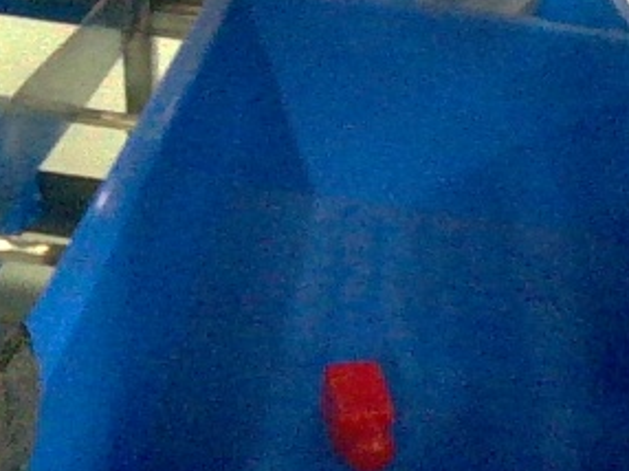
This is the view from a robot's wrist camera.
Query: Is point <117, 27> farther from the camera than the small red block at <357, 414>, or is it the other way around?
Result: I think point <117, 27>.
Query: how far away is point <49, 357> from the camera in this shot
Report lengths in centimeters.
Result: 31.8 cm or so.
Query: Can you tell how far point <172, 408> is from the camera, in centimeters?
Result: About 52.8 cm.
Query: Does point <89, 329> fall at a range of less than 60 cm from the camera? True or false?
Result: true
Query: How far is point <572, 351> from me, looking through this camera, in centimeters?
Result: Looks like 59.7 cm.
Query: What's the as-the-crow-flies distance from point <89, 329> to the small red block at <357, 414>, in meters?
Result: Around 0.185 m, point to point.
